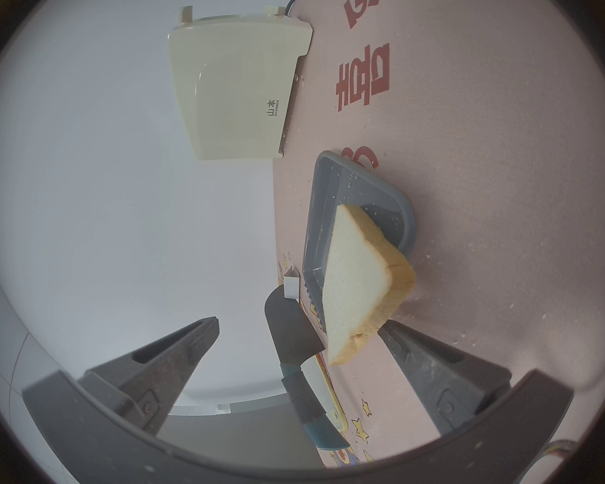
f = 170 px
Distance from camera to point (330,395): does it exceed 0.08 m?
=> yes
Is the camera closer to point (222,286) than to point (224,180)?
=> no
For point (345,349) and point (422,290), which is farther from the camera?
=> Point (345,349) is further away.
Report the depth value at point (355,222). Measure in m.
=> 0.094 m.
